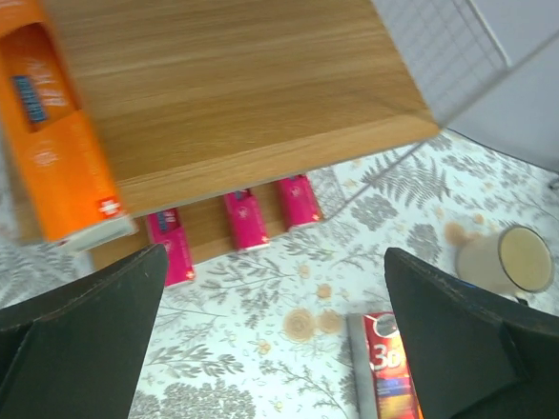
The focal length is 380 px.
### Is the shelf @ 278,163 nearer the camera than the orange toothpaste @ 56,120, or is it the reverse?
orange toothpaste

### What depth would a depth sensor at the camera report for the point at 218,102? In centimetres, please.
24.9

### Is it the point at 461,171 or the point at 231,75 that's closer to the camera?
point at 231,75

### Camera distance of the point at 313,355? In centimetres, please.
46.1

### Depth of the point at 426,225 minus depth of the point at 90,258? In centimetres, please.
14.1

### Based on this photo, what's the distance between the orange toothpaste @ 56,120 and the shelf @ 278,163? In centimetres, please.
12.8

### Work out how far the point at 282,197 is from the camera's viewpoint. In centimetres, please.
48.1

